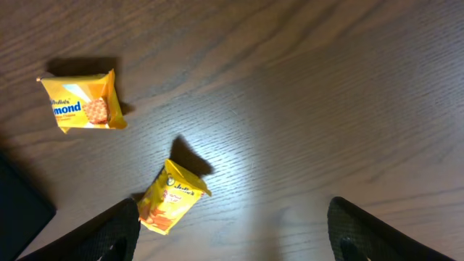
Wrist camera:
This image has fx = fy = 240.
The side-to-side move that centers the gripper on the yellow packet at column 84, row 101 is 5 in left.
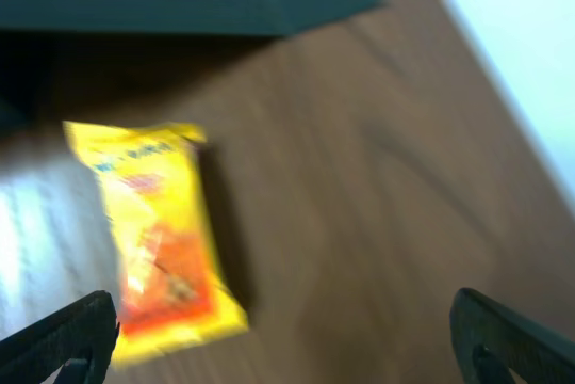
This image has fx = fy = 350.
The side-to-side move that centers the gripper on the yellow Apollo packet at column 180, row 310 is 2 in left.
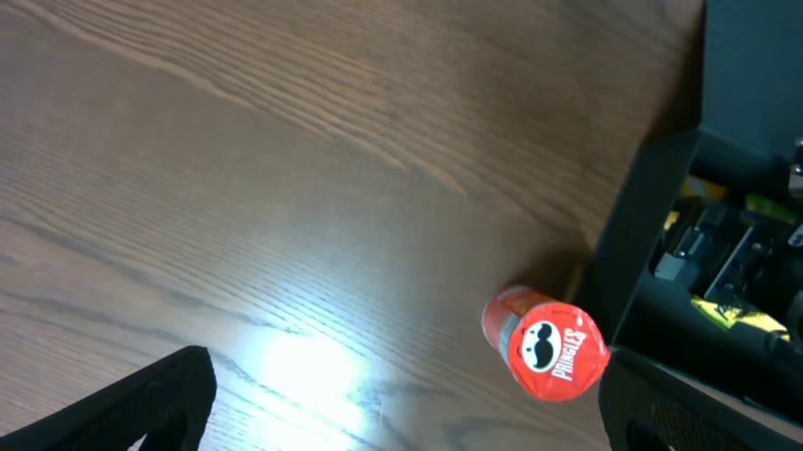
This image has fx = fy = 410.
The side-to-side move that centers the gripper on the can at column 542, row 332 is 4 in right.
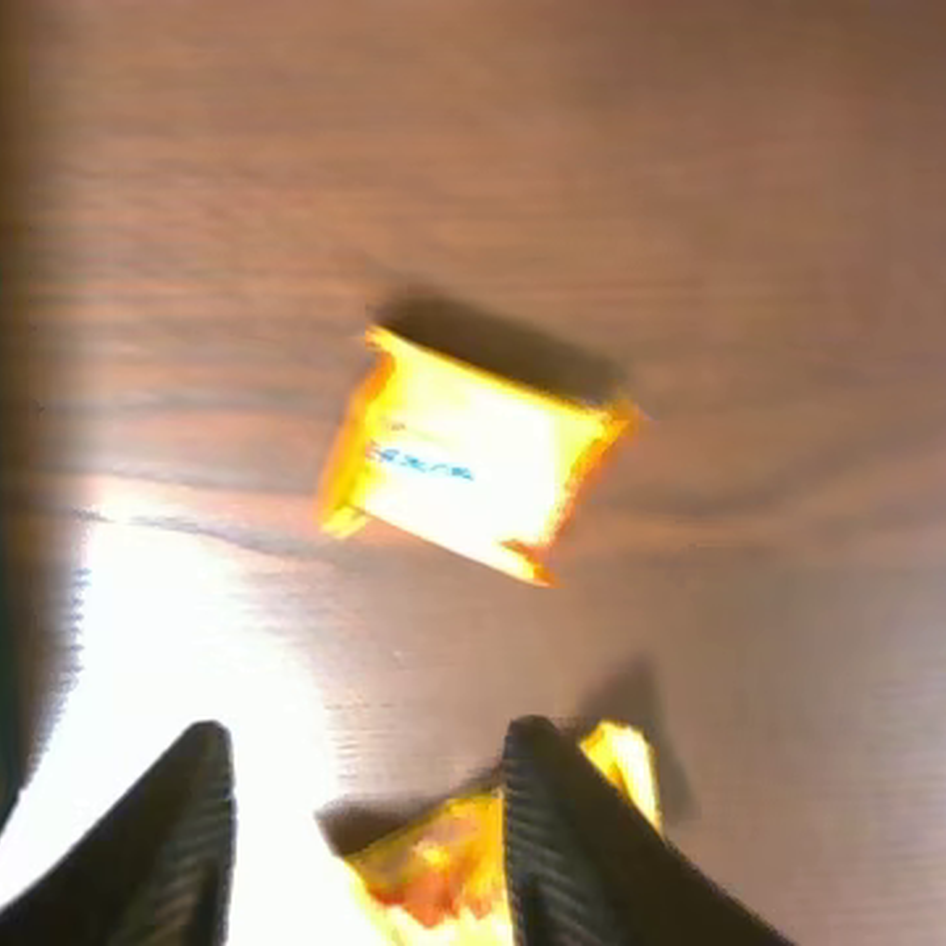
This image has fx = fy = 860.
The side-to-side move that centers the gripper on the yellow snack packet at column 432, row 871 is 1 in right.
